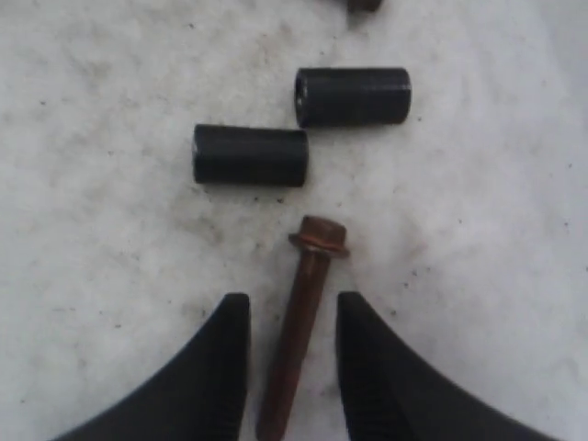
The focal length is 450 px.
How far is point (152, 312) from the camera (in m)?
0.143
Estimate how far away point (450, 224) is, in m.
0.157
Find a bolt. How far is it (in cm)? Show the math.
Location: (319, 239)
Edge pixels: (289, 417), (323, 219)
Size in pixels = sqrt((323 - 289)**2 + (417 - 219)**2) = 201 px
True size ~ 6.5 cm
Depth = focal length * true size / size in pixels = 450 * 6.5 / 201 = 14.6 cm
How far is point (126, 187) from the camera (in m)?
0.141
